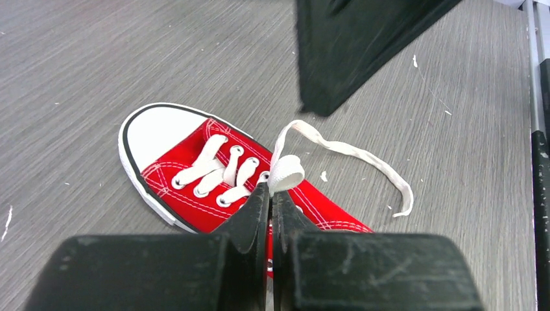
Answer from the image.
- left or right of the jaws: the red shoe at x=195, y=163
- left
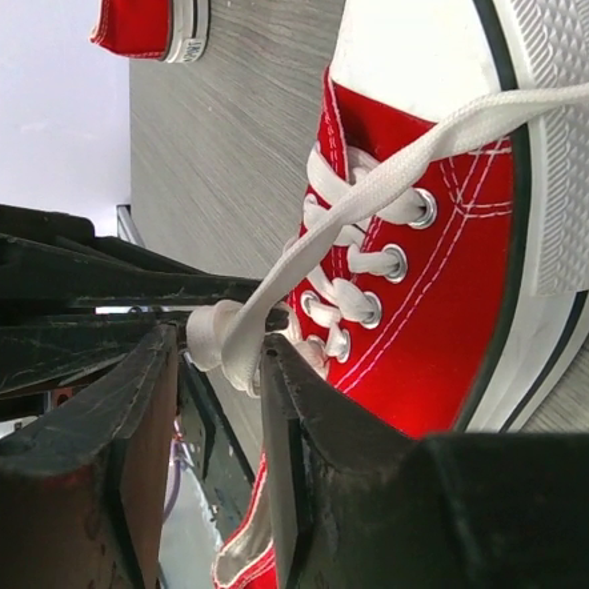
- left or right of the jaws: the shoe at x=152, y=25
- left
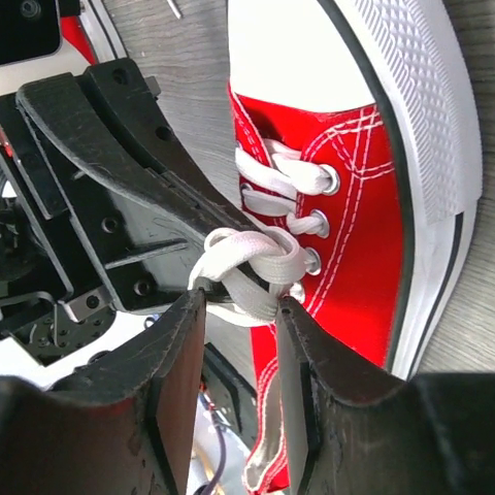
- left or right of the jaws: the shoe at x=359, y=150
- right
